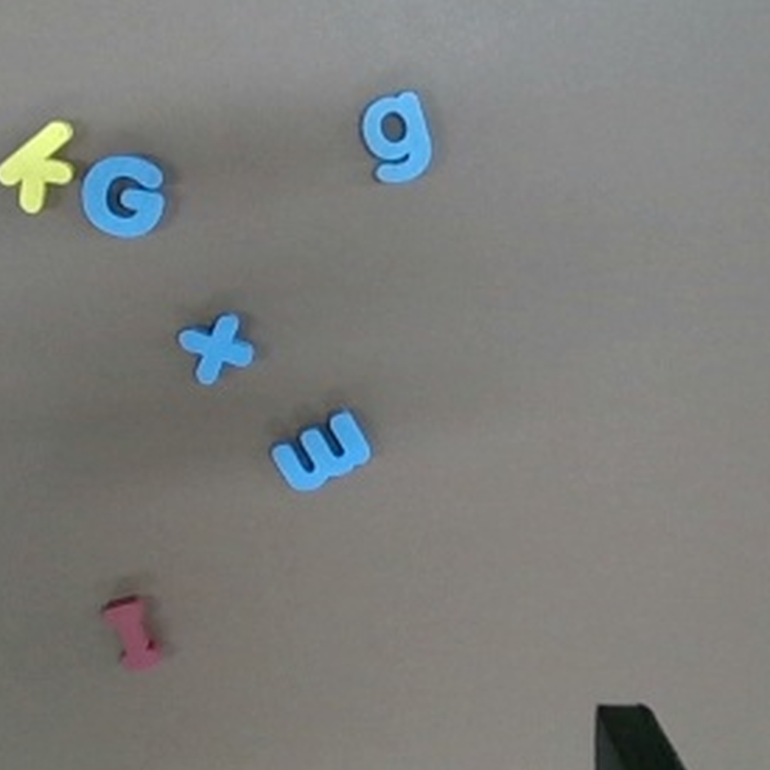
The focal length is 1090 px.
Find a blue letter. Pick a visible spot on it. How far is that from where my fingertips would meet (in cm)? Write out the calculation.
Where the fingertips would meet: at (276, 729), depth ~ 16.4 cm
Blue letter: at (121, 191), depth ~ 42.3 cm
Ahead = object depth - fingertip depth = 42.3 - 16.4 = 25.9 cm
Right of the fingertips ~ -7.7 cm
Down from the fingertips ~ -11.6 cm
Distance = sqrt(ahead**2 + right**2 + down**2) = sqrt(25.9**2 + (-7.7)**2 + (-11.6)**2) = 29.4 cm
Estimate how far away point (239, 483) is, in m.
0.456
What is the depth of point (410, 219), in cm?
42.9
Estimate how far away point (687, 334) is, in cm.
44.5
